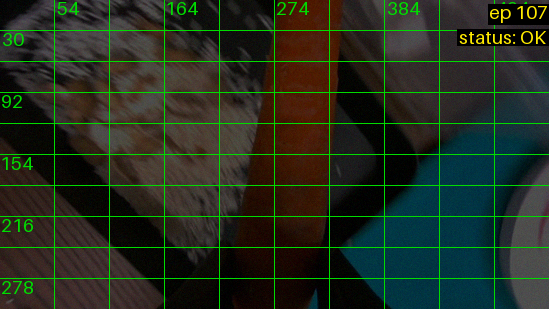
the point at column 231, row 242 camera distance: 21.9 centimetres
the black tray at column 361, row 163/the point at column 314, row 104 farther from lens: The black tray at column 361, row 163
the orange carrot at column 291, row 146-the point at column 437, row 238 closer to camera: The orange carrot at column 291, row 146
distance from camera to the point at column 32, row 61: 19.5 centimetres
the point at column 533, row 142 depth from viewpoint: 23.1 centimetres
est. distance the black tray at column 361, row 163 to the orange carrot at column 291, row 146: 15.1 centimetres
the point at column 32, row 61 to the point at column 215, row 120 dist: 13.4 centimetres
